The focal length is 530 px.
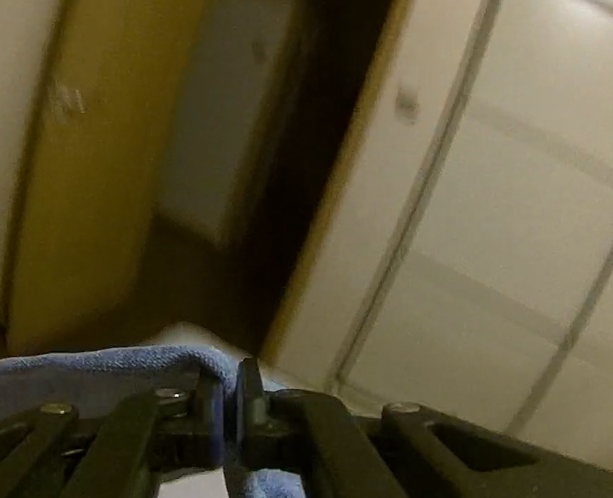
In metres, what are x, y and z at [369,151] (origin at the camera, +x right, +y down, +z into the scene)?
(0.236, -0.359, 1.913)

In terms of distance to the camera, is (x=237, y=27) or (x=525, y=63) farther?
(x=237, y=27)

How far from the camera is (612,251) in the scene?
170.7cm

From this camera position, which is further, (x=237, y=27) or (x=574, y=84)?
(x=237, y=27)

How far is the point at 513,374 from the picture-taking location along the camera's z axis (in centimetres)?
189.7

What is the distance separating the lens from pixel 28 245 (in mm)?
1557

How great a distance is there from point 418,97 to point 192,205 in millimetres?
1799

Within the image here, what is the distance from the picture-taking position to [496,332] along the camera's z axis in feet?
6.24

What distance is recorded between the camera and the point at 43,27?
1283mm

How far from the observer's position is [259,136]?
9.801 feet

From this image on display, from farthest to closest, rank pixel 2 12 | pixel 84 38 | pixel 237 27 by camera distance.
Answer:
pixel 237 27, pixel 84 38, pixel 2 12

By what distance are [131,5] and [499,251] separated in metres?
1.54

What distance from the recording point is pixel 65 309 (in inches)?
72.85

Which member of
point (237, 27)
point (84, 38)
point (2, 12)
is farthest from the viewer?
point (237, 27)

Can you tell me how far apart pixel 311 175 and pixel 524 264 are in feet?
5.18

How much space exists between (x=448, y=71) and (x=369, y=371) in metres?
1.21

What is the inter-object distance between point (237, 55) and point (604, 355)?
2.46 m

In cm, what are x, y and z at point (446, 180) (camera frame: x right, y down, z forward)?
(52.1, -25.1, 188.3)

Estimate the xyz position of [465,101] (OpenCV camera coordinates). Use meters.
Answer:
(0.589, -0.532, 1.809)

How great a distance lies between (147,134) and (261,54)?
1232 millimetres

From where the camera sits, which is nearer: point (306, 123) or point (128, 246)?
point (128, 246)

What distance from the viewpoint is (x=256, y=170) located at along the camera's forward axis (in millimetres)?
3063

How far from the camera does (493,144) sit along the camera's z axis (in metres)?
1.80
